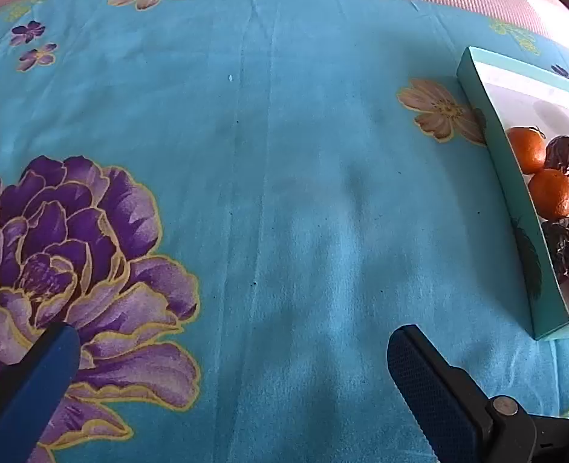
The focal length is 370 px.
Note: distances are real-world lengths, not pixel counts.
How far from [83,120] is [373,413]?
0.244m

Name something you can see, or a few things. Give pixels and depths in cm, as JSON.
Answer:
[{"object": "tray", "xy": [503, 177], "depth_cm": 21.7}]

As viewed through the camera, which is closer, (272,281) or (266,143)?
(272,281)

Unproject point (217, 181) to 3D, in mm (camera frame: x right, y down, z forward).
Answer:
(-37, -27, 200)

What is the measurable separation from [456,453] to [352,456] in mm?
81

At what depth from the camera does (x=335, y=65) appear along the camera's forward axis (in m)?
0.269

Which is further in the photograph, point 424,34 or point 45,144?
point 424,34

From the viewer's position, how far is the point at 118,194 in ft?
0.617

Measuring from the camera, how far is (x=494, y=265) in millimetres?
191

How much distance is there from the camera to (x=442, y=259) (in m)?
0.191

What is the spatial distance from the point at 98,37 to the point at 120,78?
0.075 metres

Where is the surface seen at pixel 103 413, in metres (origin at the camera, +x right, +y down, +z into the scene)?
(-0.075, 0.080, 0.133)

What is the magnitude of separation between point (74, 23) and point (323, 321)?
1.135 feet

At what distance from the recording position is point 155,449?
12.9 centimetres

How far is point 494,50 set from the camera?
0.319 meters

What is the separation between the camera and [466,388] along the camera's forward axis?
78 millimetres

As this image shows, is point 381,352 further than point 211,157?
No

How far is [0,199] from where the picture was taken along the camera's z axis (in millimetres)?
176
